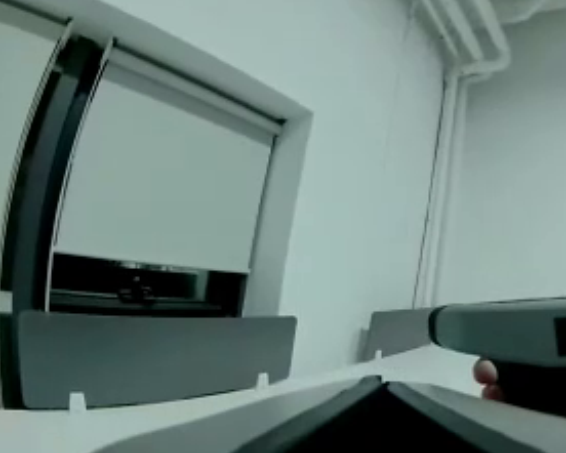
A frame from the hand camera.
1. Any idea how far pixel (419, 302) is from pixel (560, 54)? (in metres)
Approx. 2.15 m.
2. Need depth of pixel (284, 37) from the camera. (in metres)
Approx. 1.10 m.
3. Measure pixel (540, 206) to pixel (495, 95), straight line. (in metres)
Approx. 0.95 m.
